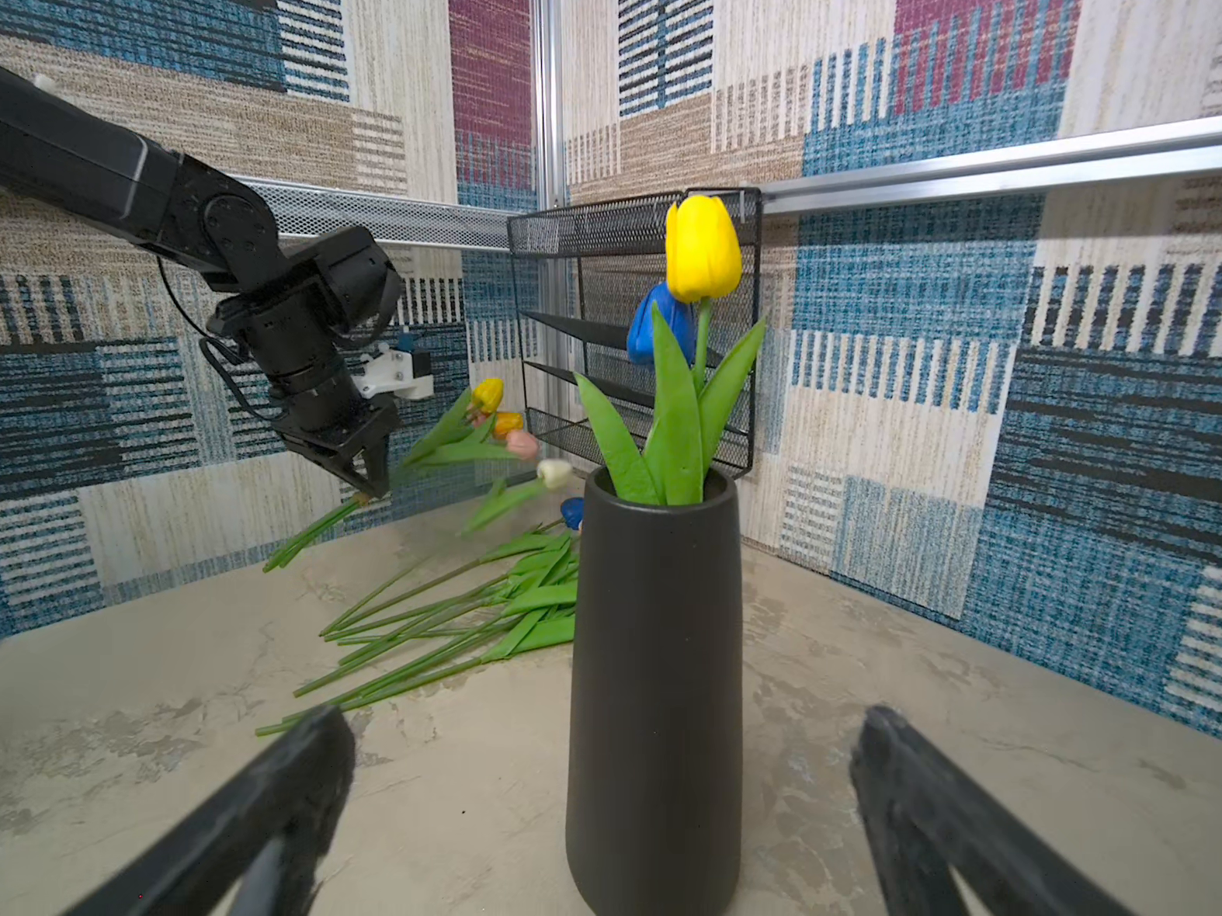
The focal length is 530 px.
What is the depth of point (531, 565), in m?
0.570
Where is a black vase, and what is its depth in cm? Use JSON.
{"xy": [654, 707], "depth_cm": 23.0}
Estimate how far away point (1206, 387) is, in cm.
38.3
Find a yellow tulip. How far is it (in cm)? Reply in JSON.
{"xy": [488, 393], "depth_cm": 62.7}
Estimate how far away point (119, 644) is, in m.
0.480
